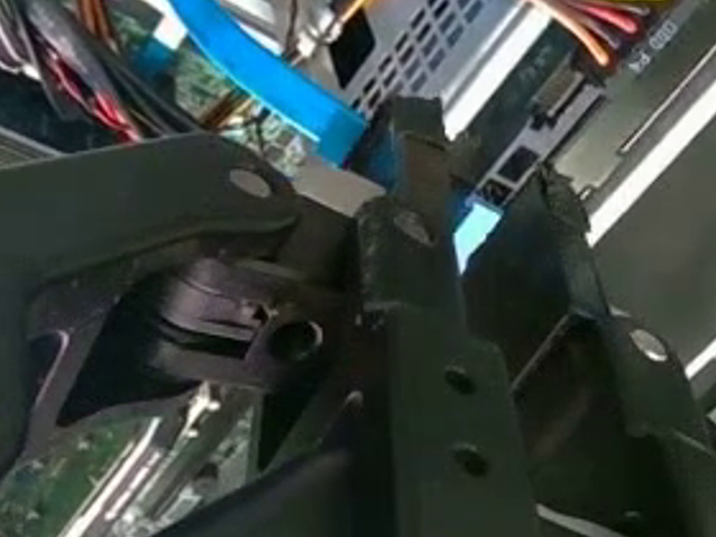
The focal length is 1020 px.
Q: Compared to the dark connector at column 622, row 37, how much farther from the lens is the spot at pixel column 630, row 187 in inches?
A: 1.1 inches
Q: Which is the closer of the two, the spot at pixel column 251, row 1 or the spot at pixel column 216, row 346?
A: the spot at pixel column 216, row 346
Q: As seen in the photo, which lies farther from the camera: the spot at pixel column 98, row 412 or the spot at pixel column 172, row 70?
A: the spot at pixel column 172, row 70
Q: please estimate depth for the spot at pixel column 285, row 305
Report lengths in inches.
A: 4.4 inches
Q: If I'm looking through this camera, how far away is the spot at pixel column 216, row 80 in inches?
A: 11.2 inches
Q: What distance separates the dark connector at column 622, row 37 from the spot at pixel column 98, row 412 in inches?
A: 4.7 inches
